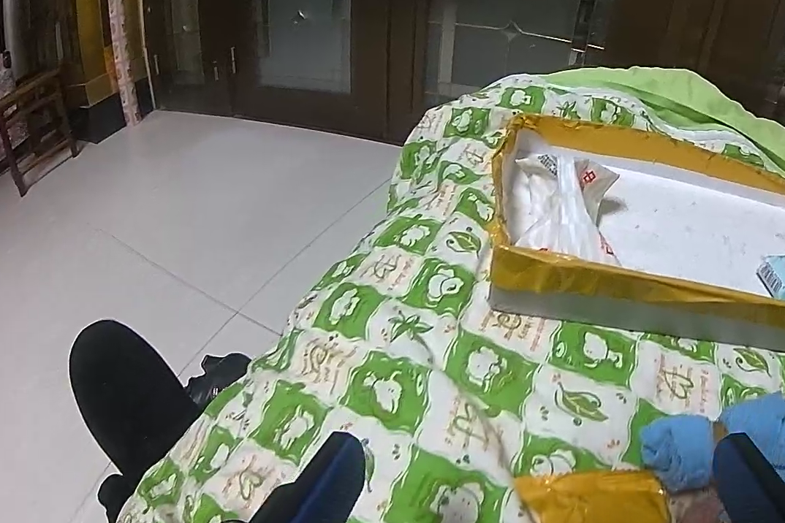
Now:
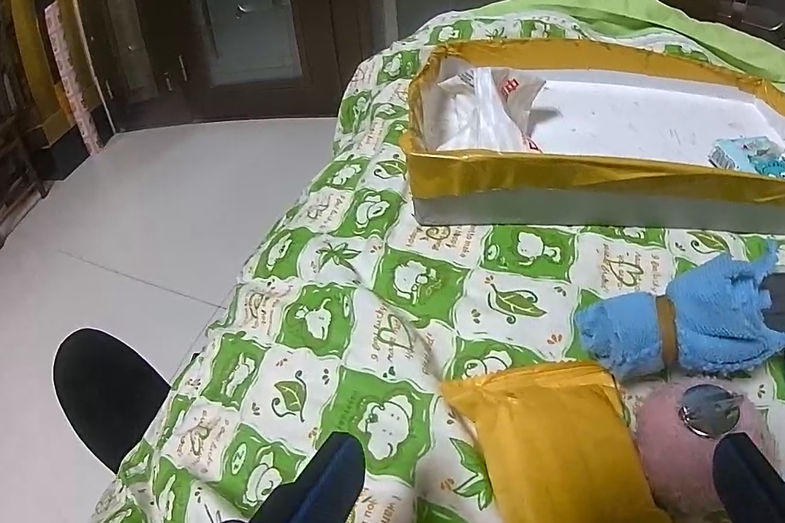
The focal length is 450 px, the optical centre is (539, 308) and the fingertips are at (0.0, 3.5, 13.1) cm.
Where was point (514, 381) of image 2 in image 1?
[579, 483]
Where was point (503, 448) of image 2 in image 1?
out of view
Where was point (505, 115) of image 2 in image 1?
[585, 214]
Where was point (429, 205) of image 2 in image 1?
[505, 294]
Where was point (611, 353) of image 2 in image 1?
[670, 471]
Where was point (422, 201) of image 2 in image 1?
[499, 289]
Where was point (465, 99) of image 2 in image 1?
[542, 182]
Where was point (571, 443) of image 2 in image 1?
out of view
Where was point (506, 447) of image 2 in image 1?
out of view
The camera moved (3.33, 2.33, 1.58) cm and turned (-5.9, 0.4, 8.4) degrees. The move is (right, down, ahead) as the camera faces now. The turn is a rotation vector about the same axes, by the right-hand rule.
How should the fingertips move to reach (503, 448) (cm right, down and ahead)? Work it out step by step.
Same point in image 1: out of view, so can't triangulate
Estimated depth ≈ 13.8 cm
Right of the camera = (x − centre x) × depth ÷ focal length = (503 − 539) × 13.8 ÷ 450 = -1.1 cm
Down from the camera = (y − centre y) × depth ÷ focal length = (448 − 308) × 13.8 ÷ 450 = 4.3 cm
Offset = (right, down, depth) − fingertips = (-1.1, 4.3, 13.8) − (0.0, 3.5, 13.1) = (-1.1, 0.8, 0.7) cm
Is that point where the fingertips would close? maybe
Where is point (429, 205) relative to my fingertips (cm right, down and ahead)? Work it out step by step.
Same point in image 1: (505, 294)
Lens distortion: too large to triangulate
Estimated depth ≈ 21.6 cm
Right of the camera ≈ -5.5 cm
Down from the camera ≈ -5.1 cm
Offset = (right, down, depth) − fingertips = (-5.5, -5.1, 21.6) − (0.0, 3.5, 13.1) = (-5.5, -8.6, 8.5) cm
Is that point where the fingertips would close? no
